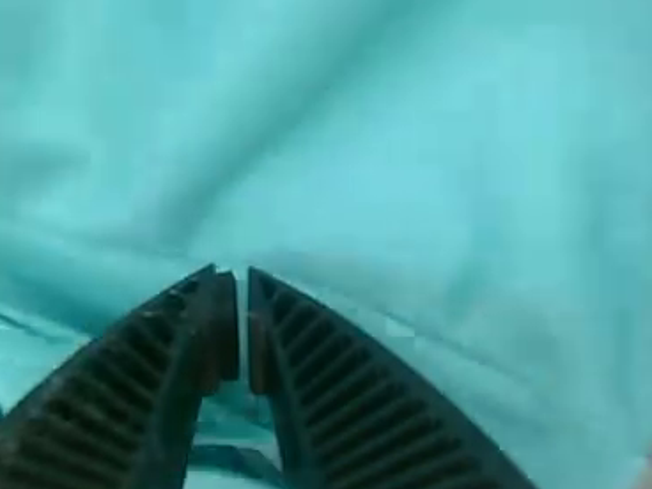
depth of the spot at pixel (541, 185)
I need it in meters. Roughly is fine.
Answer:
0.14
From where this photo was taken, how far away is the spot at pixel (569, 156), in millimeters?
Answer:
139
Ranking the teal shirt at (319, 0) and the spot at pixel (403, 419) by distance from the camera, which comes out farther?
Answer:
teal shirt at (319, 0)
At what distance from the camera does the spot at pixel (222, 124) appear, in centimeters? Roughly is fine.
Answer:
13
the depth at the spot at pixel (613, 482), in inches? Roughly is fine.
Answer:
6
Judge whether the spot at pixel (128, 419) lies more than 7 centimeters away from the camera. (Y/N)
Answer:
Y
